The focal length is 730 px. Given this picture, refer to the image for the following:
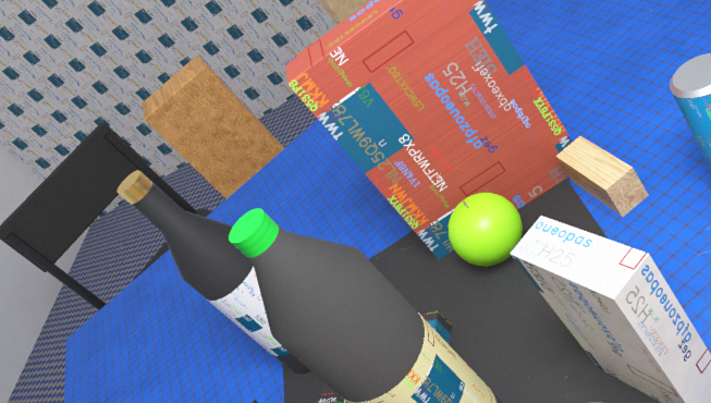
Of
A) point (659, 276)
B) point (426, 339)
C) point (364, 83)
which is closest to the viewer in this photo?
point (659, 276)

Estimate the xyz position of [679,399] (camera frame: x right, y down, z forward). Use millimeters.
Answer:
(236, 144, 529)

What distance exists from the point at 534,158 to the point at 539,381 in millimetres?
252

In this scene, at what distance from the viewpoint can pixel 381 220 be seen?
3.224 feet

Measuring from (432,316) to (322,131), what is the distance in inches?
23.32

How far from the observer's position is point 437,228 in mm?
828

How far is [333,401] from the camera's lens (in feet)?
2.494

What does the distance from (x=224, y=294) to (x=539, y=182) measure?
364mm

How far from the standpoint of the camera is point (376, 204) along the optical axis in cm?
101.8

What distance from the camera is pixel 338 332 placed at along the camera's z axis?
502mm

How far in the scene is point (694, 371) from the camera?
523 millimetres

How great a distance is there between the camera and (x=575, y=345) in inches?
25.91

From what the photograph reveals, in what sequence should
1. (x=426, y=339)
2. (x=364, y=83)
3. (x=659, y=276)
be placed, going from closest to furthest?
(x=659, y=276), (x=426, y=339), (x=364, y=83)

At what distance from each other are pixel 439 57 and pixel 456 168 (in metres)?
0.131

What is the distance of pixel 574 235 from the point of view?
517 mm

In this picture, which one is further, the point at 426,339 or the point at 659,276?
the point at 426,339

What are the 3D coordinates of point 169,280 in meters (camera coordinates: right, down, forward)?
(-0.311, 0.132, 1.246)

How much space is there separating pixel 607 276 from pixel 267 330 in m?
0.440

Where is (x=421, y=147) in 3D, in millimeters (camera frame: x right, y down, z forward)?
(70, -57, 769)

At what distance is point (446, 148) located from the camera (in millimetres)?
774

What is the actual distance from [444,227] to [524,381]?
21.8 cm

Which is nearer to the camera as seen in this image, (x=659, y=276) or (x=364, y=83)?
(x=659, y=276)
